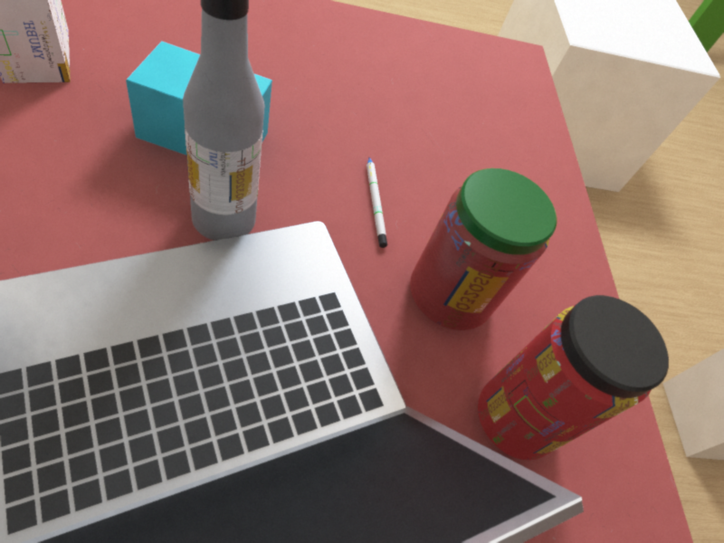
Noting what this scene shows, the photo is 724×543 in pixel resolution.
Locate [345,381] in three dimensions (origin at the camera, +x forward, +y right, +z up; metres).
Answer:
(0.436, -0.014, -0.089)

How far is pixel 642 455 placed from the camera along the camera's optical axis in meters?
0.470

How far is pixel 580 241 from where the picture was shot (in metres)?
0.604

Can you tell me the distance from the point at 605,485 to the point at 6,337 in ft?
1.602

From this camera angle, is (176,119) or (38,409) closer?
(38,409)

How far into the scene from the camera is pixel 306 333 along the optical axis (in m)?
0.453

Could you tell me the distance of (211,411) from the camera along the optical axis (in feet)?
1.315

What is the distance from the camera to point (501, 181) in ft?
1.401

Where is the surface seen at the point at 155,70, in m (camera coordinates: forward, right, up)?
(0.507, -0.196, 0.190)

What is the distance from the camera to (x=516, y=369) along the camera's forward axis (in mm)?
398

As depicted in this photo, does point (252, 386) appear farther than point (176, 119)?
No

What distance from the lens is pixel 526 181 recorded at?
433 millimetres

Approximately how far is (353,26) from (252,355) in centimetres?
52.0

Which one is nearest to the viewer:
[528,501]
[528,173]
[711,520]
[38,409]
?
[528,501]

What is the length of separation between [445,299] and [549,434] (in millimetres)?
137

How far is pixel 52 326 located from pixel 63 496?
0.129m

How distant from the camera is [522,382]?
0.386m
